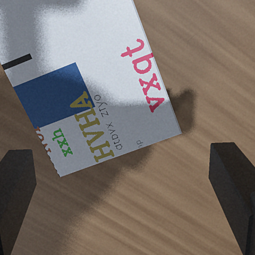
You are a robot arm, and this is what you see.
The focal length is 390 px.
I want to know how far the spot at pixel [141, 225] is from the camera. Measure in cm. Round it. 27cm.
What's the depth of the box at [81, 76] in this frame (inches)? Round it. 8in.
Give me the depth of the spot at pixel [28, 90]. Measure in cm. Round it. 20cm.
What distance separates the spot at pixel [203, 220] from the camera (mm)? 270mm.
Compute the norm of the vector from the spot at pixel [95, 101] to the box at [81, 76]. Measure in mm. 15mm.
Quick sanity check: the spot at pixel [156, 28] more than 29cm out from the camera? No.
